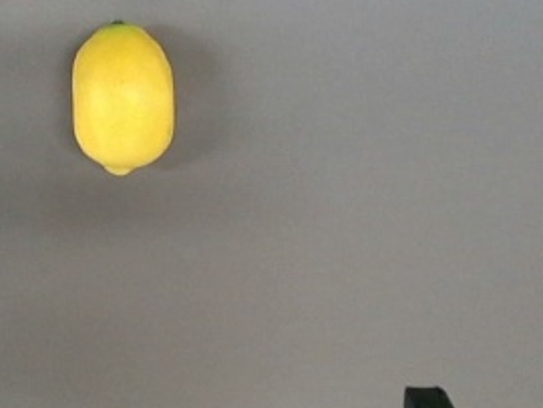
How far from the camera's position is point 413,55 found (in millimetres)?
487

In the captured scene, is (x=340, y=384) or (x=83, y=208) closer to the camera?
(x=83, y=208)

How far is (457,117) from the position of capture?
19.72 inches

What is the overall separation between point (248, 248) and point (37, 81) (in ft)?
0.577

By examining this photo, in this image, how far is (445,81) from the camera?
49.3 centimetres

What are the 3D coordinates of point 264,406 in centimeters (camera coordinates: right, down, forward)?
(-0.6, 14.1, 56.4)

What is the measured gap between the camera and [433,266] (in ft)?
1.750

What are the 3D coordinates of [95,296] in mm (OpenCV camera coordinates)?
(-120, 62, 533)

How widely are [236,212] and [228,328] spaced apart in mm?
84

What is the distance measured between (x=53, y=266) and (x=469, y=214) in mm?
279

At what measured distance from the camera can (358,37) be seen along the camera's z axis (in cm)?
48.2

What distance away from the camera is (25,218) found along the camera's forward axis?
514 mm

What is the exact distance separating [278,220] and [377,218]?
0.065 metres

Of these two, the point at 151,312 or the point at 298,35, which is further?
the point at 151,312

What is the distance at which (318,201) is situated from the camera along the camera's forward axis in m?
0.516

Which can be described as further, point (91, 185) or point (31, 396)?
point (31, 396)

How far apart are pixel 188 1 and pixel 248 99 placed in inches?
2.86

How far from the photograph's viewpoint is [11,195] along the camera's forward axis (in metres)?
0.508

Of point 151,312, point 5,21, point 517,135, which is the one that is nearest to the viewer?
point 5,21

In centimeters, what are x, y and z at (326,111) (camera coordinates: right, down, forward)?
(3.5, -6.0, 49.7)

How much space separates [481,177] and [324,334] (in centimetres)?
14.9

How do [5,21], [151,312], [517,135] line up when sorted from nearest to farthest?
[5,21], [517,135], [151,312]

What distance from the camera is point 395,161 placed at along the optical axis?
0.509 m
